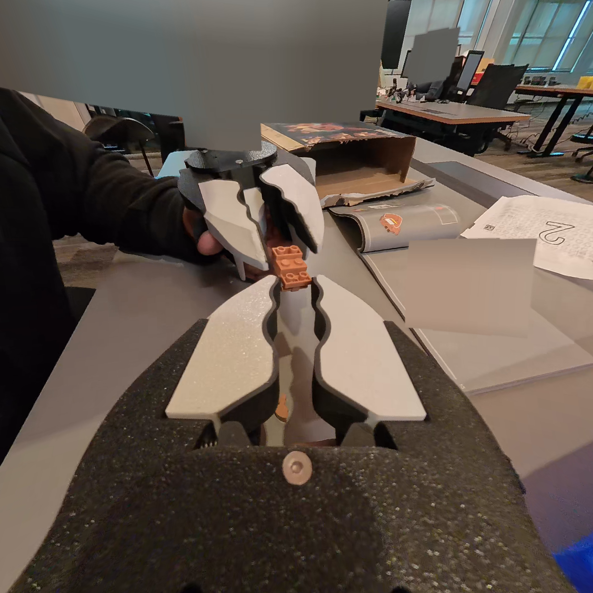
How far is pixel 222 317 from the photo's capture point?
9.5cm

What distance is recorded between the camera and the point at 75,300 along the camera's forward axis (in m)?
0.357

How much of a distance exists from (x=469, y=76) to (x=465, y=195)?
3.284 meters

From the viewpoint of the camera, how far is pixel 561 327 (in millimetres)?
227

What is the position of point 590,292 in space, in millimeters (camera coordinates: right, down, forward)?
(309, -4, 261)

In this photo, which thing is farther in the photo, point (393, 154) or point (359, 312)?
point (393, 154)

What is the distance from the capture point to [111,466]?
53 mm

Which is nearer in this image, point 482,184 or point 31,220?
point 31,220

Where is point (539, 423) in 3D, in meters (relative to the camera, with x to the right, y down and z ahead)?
(0.163, 0.086, 0.168)

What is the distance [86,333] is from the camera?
226mm

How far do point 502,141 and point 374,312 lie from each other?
5978 millimetres

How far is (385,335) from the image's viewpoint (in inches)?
3.46

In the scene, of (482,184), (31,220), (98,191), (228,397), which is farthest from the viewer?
(482,184)

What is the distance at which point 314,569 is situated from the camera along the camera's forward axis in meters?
0.038

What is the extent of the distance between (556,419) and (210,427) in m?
0.231

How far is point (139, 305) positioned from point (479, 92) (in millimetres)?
3590

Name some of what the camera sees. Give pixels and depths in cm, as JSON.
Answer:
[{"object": "curled grey instruction booklet", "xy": [410, 224], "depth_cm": 29.9}, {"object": "torn brown cardboard box", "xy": [362, 160], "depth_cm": 60.5}, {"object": "grey worktop", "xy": [144, 304], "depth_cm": 25.2}]

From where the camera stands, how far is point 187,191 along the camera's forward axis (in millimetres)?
171
